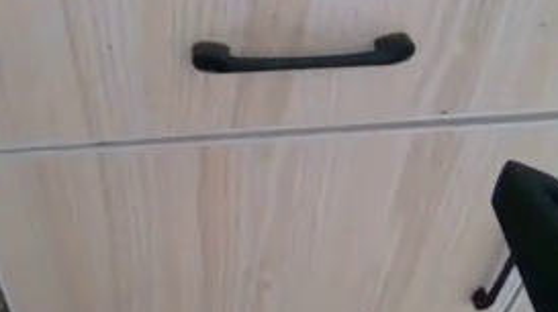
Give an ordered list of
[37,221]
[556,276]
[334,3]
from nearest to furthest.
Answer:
1. [556,276]
2. [334,3]
3. [37,221]

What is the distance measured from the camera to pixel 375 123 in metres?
0.48

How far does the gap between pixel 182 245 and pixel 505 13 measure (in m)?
0.29

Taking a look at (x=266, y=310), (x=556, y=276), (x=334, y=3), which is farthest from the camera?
(x=266, y=310)

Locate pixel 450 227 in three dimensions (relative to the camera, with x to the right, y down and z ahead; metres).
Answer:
(0.144, 0.062, 0.594)

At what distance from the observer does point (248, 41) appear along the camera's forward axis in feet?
1.33

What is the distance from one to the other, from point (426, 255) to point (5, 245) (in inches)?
14.49

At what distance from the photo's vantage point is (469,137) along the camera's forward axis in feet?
1.68

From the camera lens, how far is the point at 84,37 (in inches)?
14.95

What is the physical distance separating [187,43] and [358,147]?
0.16m

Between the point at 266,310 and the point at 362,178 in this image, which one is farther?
the point at 266,310

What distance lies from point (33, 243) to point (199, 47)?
22.5cm

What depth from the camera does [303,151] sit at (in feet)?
1.60

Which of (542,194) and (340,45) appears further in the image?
(340,45)

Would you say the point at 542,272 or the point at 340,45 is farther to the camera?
the point at 340,45

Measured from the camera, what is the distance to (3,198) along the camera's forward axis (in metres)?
0.46

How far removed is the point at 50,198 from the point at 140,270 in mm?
122

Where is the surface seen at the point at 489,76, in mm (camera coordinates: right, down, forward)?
(136, -51, 470)

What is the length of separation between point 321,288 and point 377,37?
287mm

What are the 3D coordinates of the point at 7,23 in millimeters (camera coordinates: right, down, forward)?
(-150, -74, 362)

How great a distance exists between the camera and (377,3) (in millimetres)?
407

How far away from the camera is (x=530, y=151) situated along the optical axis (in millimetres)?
538

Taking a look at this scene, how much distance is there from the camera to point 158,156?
46.1cm
